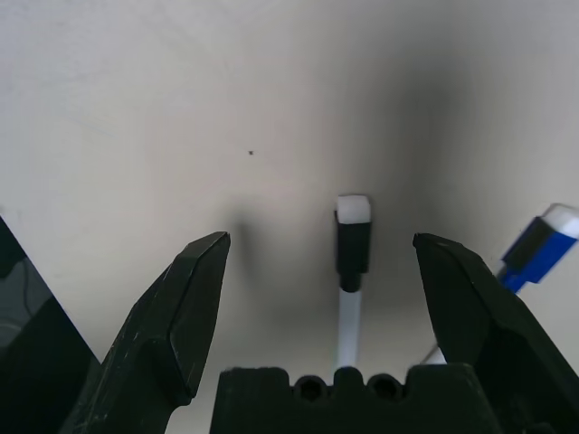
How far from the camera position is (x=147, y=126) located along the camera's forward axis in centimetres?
12.2

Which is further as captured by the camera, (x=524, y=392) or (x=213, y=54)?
(x=213, y=54)

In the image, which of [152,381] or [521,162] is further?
[521,162]

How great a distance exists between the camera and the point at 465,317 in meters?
0.090

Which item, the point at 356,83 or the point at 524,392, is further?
the point at 356,83

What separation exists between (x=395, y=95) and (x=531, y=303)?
0.127 meters

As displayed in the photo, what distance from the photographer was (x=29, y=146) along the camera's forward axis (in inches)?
4.91

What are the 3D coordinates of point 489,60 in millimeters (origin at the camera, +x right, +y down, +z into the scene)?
(66, -50, 114)

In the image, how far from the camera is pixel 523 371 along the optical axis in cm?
7.2

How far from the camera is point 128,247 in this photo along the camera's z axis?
148 mm

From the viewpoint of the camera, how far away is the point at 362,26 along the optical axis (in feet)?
0.356

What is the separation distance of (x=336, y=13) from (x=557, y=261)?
0.134m

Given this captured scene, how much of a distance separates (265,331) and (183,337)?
0.099 metres

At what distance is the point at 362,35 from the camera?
0.359ft

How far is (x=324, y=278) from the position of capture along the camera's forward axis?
15.9 centimetres

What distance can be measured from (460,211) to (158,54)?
124 millimetres

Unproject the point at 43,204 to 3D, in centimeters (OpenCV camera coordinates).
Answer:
(-9.3, -0.4, 13.6)

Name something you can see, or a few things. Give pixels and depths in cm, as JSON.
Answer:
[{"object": "white pen", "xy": [352, 237], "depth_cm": 14.3}]
